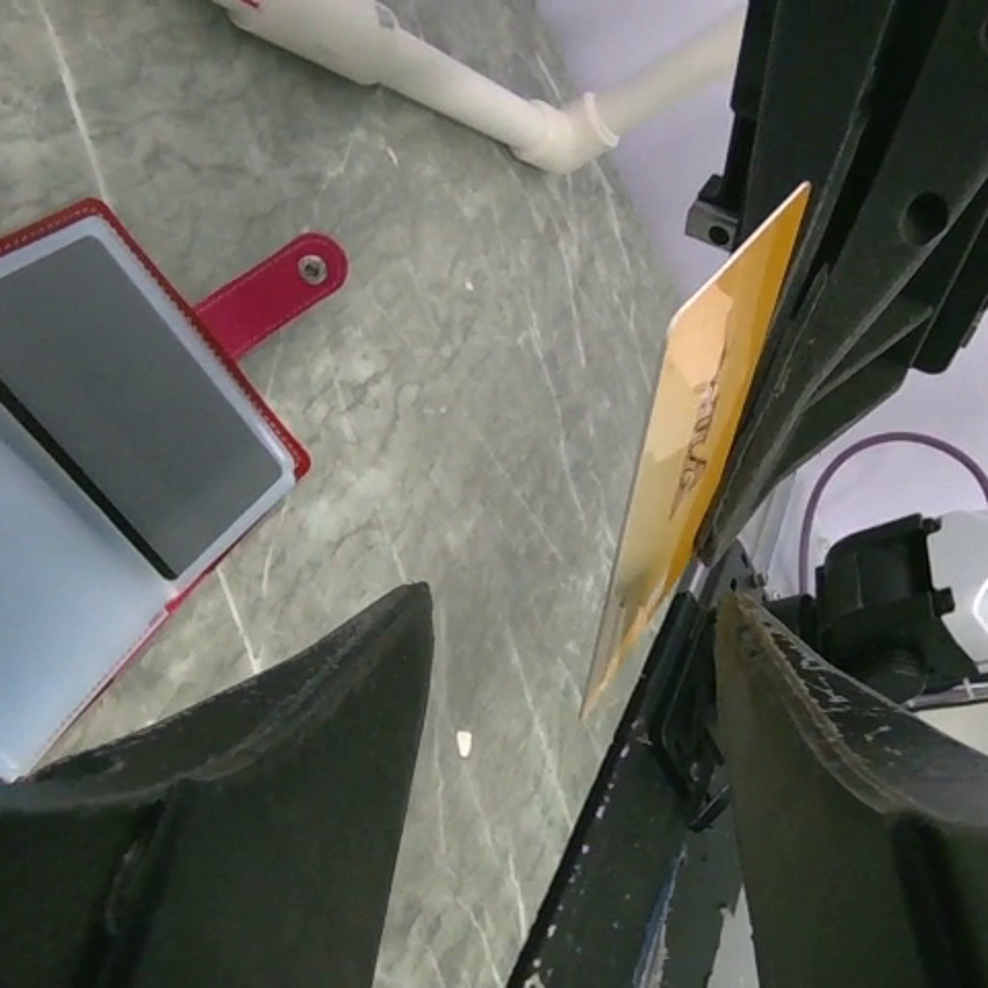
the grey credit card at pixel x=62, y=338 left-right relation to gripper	left
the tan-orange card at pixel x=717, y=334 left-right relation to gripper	right
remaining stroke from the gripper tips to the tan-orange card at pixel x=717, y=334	2.5 cm
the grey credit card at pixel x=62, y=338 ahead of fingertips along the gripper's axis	9.8 cm
